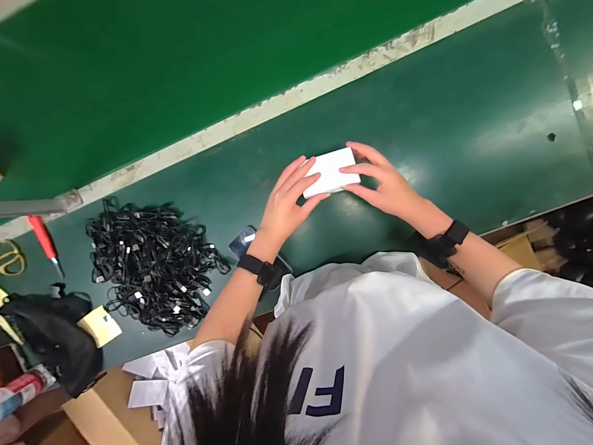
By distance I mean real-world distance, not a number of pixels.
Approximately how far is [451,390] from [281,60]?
2.733 ft

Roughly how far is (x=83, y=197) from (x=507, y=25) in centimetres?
96.3

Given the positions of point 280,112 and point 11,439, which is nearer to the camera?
point 280,112

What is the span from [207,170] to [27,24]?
0.495 metres

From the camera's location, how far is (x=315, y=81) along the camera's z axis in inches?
20.21

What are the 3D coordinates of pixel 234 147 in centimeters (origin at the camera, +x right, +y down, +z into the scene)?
(-13.4, -16.1, 53.9)

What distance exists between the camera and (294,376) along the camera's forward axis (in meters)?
0.246

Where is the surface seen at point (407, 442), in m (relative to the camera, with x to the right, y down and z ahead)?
(0.081, 0.160, 0.183)

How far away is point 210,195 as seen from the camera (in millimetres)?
565

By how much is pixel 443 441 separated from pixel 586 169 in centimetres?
62.0

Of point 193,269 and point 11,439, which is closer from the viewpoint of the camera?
point 193,269

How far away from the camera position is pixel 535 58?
473 millimetres

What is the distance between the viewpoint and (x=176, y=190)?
0.574 metres

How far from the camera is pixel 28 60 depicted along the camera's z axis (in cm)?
57.5

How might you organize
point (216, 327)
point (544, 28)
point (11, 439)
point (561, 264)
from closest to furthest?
1. point (216, 327)
2. point (544, 28)
3. point (11, 439)
4. point (561, 264)

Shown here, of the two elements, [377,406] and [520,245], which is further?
[520,245]

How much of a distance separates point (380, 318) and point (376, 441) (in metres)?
0.136

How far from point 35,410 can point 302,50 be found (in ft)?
5.112

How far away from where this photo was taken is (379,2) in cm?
66.8

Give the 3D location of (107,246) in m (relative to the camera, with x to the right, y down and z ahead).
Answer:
(-0.445, 0.057, 0.592)

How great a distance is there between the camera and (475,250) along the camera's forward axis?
1.156 feet

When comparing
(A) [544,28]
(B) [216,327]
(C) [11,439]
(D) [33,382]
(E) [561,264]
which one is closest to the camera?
(B) [216,327]

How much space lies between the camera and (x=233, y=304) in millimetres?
360
